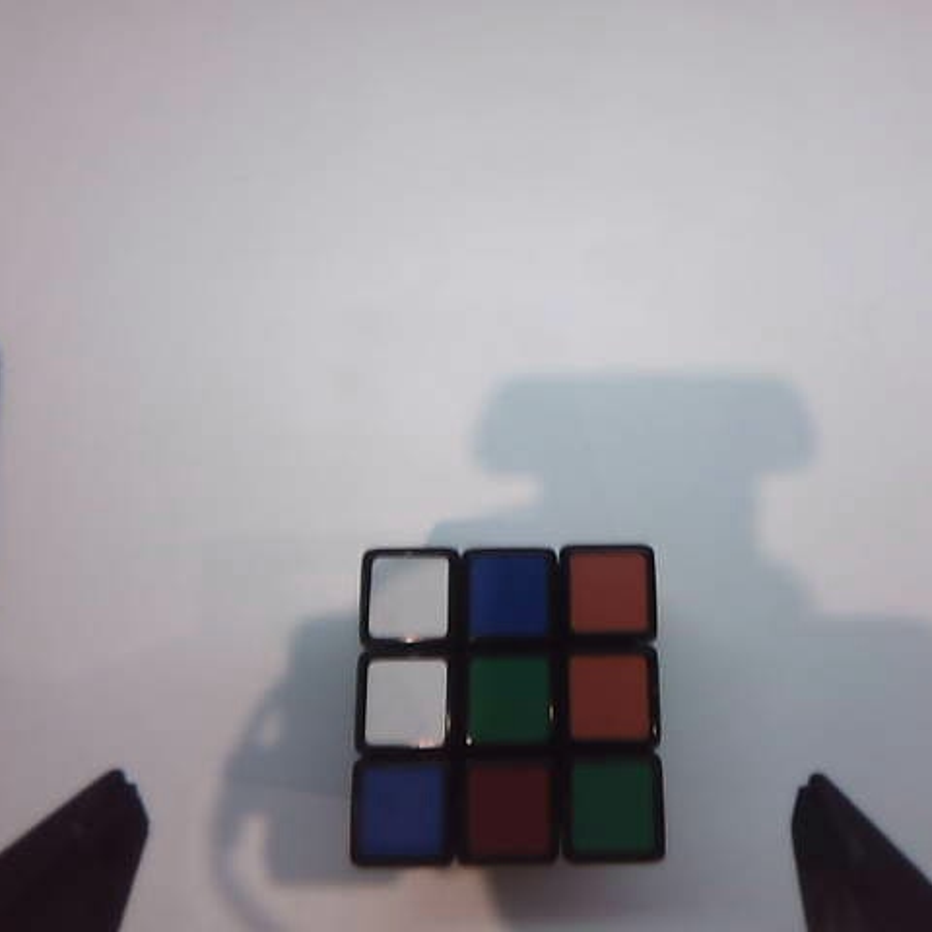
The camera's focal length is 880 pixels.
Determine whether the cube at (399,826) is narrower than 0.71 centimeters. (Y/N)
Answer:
N
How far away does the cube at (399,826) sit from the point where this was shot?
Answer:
Estimated at 16.0 centimeters.
